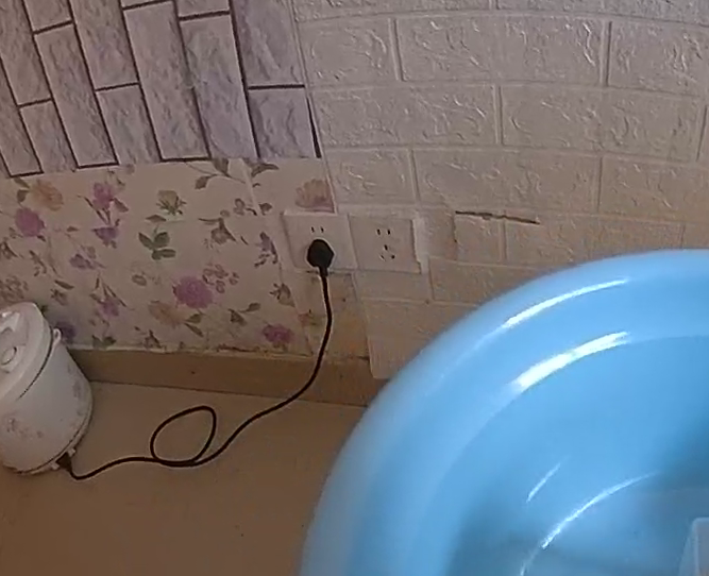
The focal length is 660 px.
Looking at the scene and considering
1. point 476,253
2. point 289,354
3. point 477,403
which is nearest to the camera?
point 477,403

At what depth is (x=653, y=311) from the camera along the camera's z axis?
218 mm

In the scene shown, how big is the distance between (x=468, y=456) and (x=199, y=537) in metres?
0.826

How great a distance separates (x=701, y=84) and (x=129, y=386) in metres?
1.037

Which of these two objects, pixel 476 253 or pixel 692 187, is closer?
pixel 692 187

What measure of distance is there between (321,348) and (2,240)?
0.662 meters

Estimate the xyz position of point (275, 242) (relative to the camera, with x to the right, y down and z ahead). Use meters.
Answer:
(-0.107, -0.063, 0.887)

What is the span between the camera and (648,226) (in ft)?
2.200

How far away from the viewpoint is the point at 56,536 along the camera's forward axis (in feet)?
3.229

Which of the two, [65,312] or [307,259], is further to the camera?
[65,312]

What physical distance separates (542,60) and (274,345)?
61.8cm

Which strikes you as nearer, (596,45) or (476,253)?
(596,45)

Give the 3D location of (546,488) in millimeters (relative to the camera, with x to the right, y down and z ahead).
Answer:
(68, 71, 218)

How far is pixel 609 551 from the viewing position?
0.205 m

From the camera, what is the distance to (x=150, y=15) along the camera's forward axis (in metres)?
0.711

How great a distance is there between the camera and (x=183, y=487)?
988 mm

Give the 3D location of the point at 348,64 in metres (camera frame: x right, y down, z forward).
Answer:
(-0.017, -0.246, 0.692)

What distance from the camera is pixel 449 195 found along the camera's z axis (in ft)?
2.477

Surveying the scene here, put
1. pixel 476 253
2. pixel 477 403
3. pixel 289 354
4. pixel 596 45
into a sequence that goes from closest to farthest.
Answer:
pixel 477 403 < pixel 596 45 < pixel 476 253 < pixel 289 354

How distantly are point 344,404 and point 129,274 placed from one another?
1.391 ft

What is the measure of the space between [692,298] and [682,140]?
1.472 feet

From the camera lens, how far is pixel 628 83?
58.0 centimetres

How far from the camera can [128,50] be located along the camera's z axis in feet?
2.471
